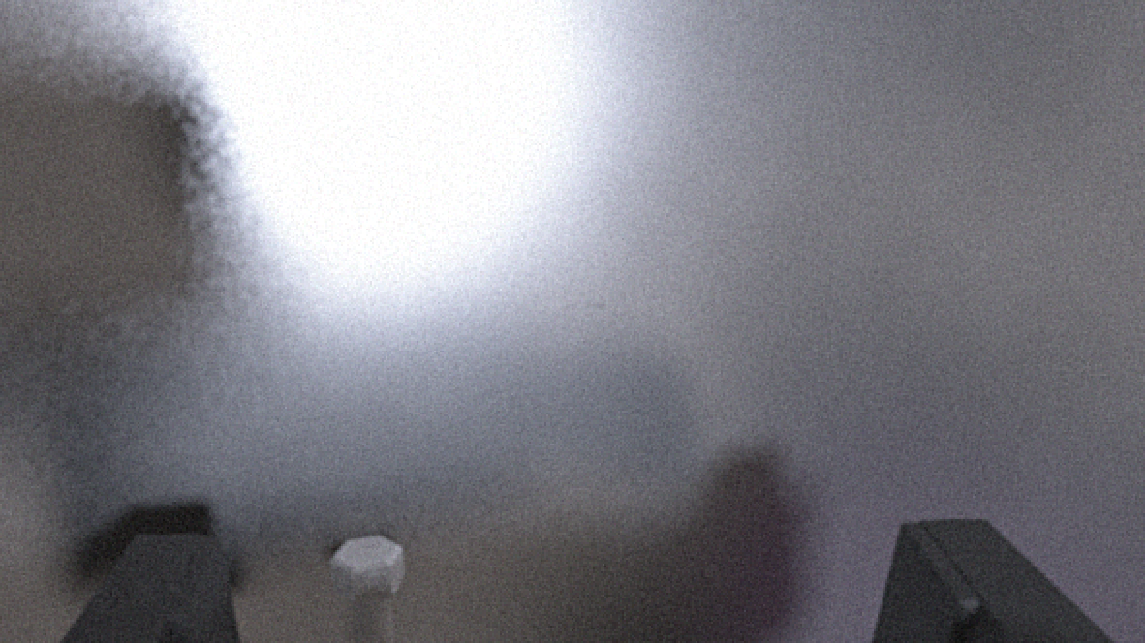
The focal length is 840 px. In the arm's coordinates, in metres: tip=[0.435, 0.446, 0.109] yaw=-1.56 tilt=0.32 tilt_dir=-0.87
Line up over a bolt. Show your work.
Bolt: pixel (371, 591)
Spot straight below the gripper: (506, 521)
Gap right in the image ≈ -0.023 m
Gap up in the image ≈ -0.004 m
Image right, in the arm's axes = (cos(yaw), sin(yaw)) = (cos(-1.56), sin(-1.56)) = (0.011, -1.000)
Image up, in the arm's axes = (-sin(yaw), cos(yaw)) = (1.000, 0.011)
Move = gap right × image right + gap up × image up = -0.023 × (0.011, -1.000) + (-0.004) × (1.000, 0.011) = (-0.004, 0.023) m
Goal = tip + move = (0.435, 0.446) + (-0.004, 0.023) = (0.431, 0.469) m
Length of the move = √((-0.004)² + 0.023²) = 0.023 m
Lined up before the move (within 0.02 m)? 0.023 ≥ 0.02, so no
